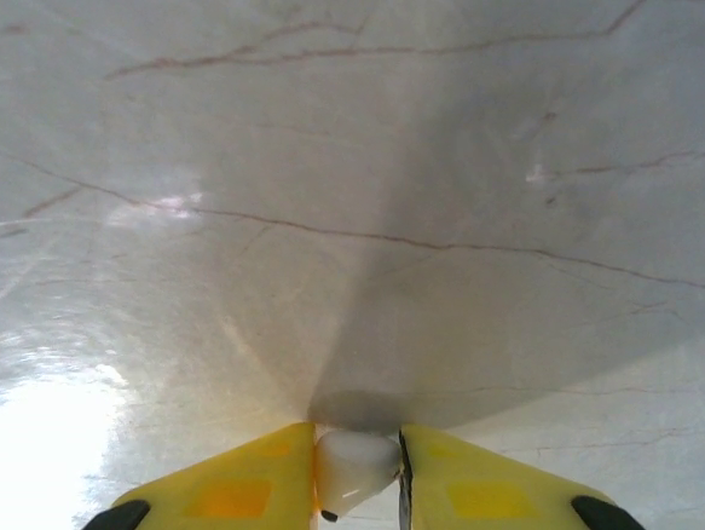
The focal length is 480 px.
the white earbud located at <353, 474> camera range: 8.6 cm
the spot at <679, 522> camera range: 12.1 cm
the spot at <47, 367> camera range: 8.0 cm
